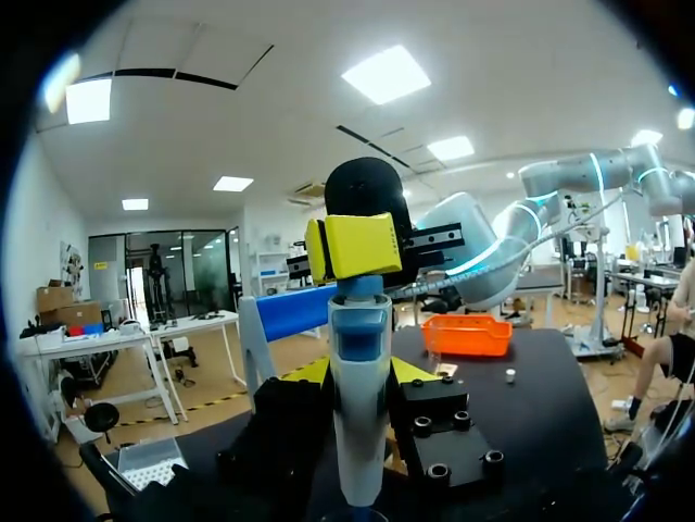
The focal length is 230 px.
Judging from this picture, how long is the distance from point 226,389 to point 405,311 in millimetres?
3396

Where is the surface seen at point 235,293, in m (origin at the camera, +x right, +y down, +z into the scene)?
(-3.308, 0.569, 5.560)

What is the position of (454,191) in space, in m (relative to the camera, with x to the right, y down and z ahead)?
(2.240, -1.862, 4.824)

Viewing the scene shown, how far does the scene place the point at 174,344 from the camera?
2.15 meters

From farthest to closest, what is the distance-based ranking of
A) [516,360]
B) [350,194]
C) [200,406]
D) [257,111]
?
[257,111] > [200,406] > [516,360] > [350,194]

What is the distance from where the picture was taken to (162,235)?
4.00m

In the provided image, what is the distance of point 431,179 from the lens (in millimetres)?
4083

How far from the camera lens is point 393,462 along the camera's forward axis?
245 mm

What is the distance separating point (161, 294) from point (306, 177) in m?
2.97

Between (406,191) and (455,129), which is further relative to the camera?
(406,191)

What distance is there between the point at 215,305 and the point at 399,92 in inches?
229.74

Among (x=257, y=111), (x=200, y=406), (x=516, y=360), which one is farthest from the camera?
(x=257, y=111)

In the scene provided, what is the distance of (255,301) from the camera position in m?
0.32

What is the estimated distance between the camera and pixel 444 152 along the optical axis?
2929 mm

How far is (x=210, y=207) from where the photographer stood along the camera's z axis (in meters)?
4.22

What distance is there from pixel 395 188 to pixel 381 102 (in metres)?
2.24

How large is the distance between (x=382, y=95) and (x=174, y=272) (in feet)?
18.07

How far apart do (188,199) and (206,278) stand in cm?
220.5

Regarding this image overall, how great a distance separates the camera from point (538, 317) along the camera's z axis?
263.5 cm

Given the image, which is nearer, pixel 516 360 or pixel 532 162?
pixel 516 360

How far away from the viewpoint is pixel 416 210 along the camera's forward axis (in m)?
5.67

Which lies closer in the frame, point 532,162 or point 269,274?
point 532,162

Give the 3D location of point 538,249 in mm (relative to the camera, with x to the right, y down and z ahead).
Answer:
(3971, -493, 3949)
